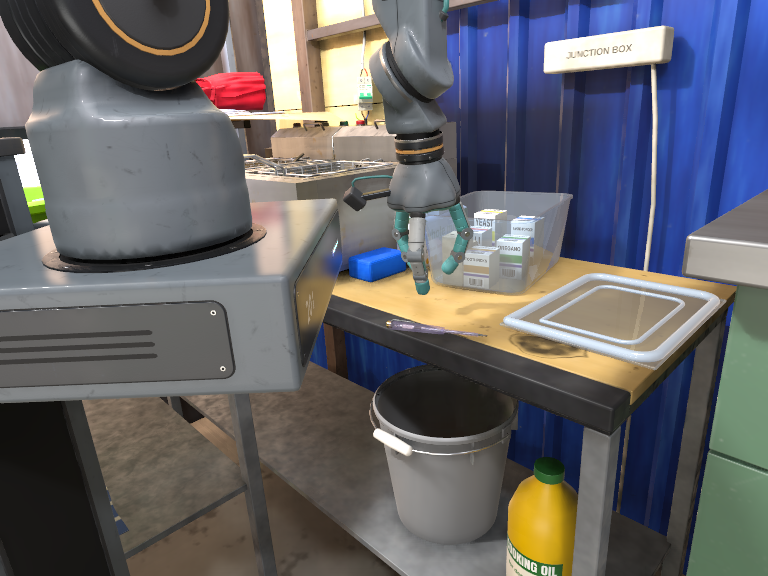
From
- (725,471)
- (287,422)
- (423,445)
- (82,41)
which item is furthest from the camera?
(287,422)

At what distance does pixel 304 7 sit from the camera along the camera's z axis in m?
1.417

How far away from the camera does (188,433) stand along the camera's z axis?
3.877 feet

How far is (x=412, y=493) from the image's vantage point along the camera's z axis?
962mm

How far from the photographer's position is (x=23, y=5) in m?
0.319

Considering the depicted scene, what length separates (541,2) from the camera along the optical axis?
40.13 inches

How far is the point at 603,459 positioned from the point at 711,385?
1.358ft

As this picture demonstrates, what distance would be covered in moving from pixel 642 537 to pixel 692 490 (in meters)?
0.148

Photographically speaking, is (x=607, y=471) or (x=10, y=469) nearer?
(x=10, y=469)

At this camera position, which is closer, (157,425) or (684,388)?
(684,388)

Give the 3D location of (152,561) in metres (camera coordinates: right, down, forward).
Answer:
(-0.555, 0.655, 1.234)

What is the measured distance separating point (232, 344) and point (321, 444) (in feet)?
3.470

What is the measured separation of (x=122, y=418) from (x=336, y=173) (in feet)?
2.714

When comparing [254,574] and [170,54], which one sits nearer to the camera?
[170,54]

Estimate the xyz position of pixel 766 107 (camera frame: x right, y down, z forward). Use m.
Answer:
(0.602, -0.284, 0.811)

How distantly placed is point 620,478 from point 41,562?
107.7 centimetres

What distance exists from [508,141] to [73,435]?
0.968 meters

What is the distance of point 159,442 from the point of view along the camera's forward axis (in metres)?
1.154

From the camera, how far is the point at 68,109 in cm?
31.6

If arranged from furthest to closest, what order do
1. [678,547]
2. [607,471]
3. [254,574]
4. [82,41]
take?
[254,574] → [678,547] → [607,471] → [82,41]

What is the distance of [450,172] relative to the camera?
639mm

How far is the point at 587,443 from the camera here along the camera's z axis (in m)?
0.566

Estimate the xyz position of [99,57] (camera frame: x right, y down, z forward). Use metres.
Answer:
(-0.172, -0.139, 0.311)
